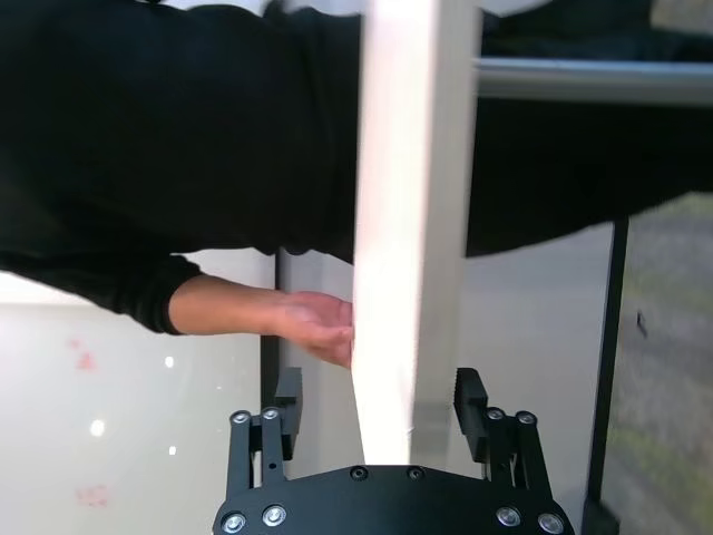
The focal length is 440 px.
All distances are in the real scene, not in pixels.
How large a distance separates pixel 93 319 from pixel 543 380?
130.8 centimetres

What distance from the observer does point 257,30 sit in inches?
20.20

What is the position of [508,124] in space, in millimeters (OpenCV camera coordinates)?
(193, -182, 535)

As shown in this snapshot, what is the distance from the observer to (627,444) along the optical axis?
1200 mm

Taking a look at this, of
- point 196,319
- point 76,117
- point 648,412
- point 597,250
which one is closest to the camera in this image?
point 76,117

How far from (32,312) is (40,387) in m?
0.21

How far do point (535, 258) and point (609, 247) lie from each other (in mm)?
223

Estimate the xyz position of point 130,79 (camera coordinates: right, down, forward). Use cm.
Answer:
(-23.6, -20.6, 46.3)

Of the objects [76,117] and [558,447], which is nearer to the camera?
[76,117]

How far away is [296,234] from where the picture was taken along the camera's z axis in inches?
25.21

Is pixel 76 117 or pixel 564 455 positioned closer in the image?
pixel 76 117

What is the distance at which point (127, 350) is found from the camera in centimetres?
122.4

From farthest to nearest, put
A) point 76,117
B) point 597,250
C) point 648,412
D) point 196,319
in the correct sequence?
point 597,250
point 648,412
point 196,319
point 76,117

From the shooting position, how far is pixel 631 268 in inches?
47.51

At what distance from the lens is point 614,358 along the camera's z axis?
1.27 m

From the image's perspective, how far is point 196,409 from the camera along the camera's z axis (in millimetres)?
1263

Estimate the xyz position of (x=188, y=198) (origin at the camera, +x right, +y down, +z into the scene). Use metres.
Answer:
(-0.200, -0.090, 0.537)

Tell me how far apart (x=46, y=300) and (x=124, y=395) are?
1.102 feet

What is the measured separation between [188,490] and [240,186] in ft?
3.68

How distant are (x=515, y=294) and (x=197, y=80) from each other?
1051 mm

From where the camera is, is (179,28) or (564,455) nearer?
(179,28)

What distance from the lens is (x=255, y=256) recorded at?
121.5 centimetres

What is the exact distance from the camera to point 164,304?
0.58 m
